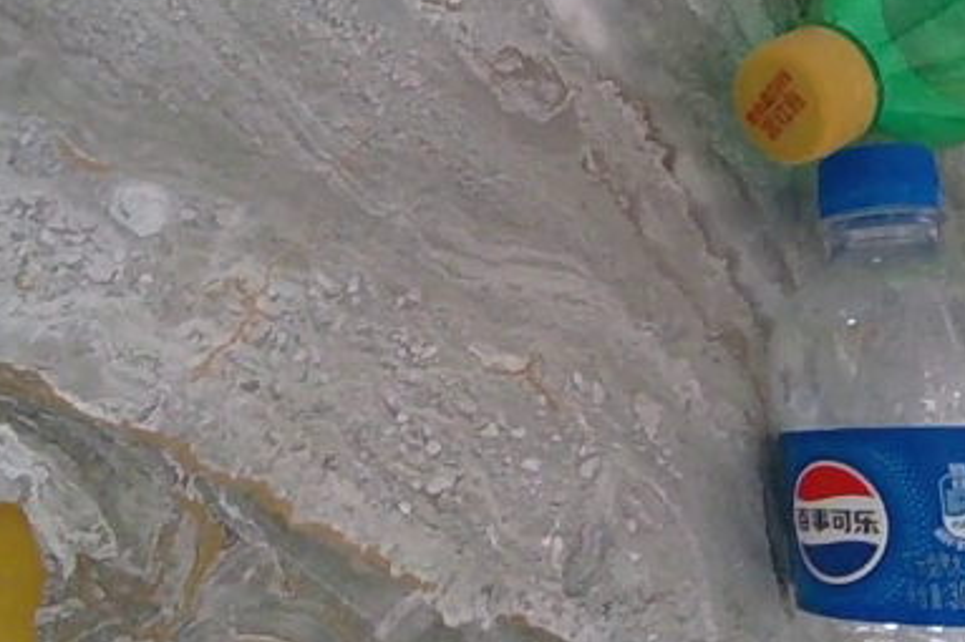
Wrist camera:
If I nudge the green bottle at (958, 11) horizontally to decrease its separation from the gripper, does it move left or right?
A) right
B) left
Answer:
B)
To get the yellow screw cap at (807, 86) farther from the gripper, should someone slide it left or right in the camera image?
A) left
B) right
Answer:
B)
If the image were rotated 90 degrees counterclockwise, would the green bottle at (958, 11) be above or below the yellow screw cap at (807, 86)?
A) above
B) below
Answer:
A)
